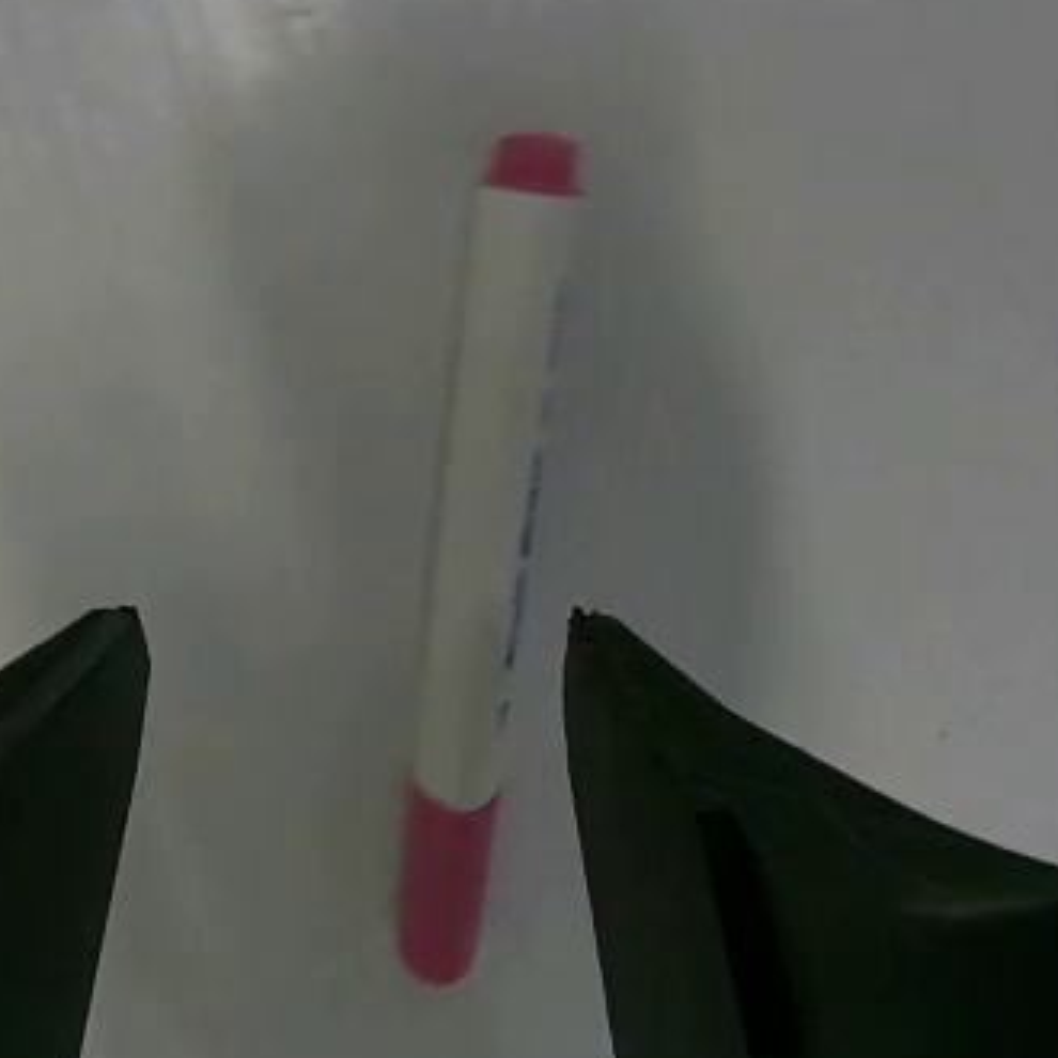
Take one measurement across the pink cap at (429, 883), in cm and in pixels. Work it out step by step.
Physical size ~ 1.2 cm
Edge pixels: (402, 880), (481, 891)
Size in pixels = sqrt((481 - 402)**2 + (891 - 880)**2) = 80 px
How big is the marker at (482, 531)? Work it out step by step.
Physical size ~ 12.6 cm
Edge pixels: (424, 978), (535, 136)
Size in pixels = sqrt((535 - 424)**2 + (978 - 136)**2) = 849 px
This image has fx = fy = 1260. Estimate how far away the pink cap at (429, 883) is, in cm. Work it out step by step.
Distance from the camera = focal length * physical size / size in pixels = 1260 * 1.2 / 80 = 18.9 cm
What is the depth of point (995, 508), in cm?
17.7
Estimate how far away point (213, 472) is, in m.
0.173
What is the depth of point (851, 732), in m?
0.186
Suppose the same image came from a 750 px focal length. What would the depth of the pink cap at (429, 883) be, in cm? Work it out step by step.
Distance from the camera = focal length * physical size / size in pixels = 750 * 1.2 / 80 = 11.2 cm
